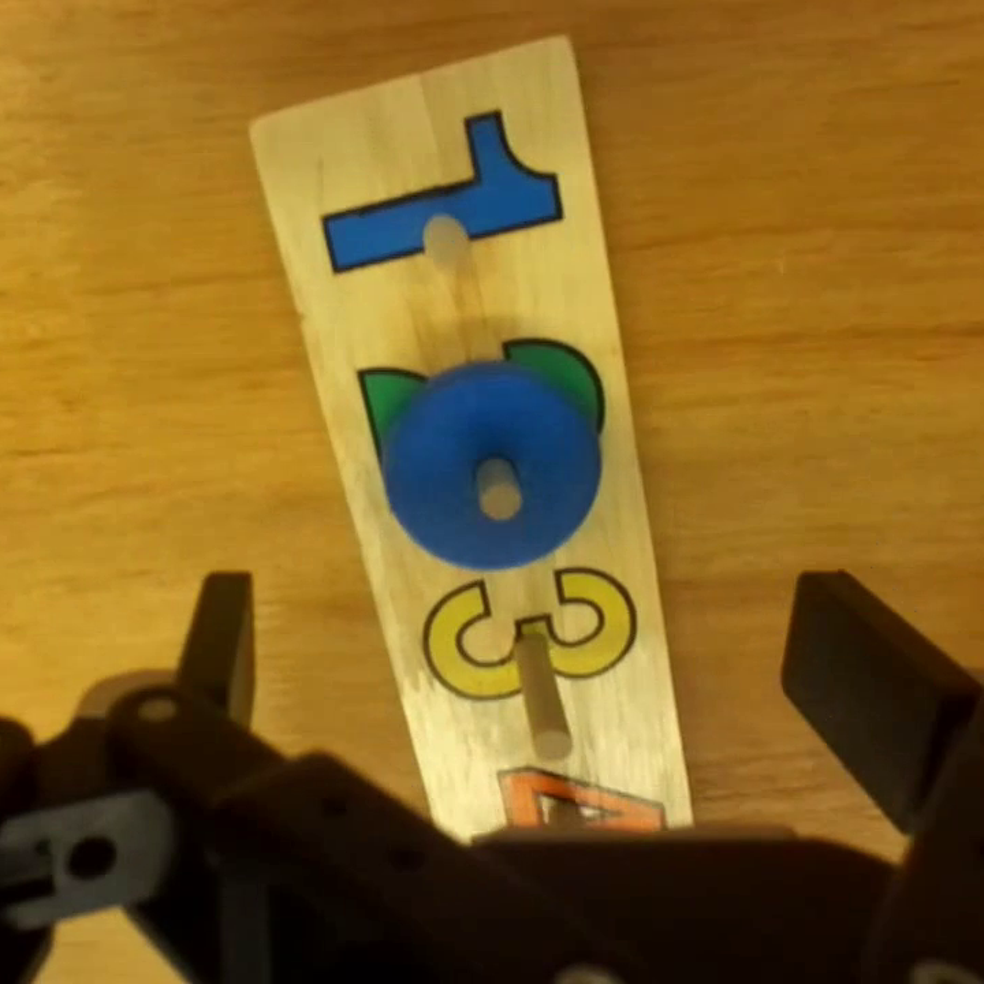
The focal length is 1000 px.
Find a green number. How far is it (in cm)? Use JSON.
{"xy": [571, 368], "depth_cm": 18.3}
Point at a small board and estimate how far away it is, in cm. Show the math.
Position in the image: (347, 151)
Endpoints: (342, 478), (634, 430)
Apparent size = √((634 - 342)² + (478 - 430)²) = 296 px
Real size ≈ 5.5 cm
Depth = focal length · real size / apparent size = 1000 · 5.5 / 296 = 18.6 cm
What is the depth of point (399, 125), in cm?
16.9
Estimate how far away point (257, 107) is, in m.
0.173
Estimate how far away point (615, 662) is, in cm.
20.4
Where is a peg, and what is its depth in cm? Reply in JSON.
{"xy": [500, 491], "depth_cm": 17.4}
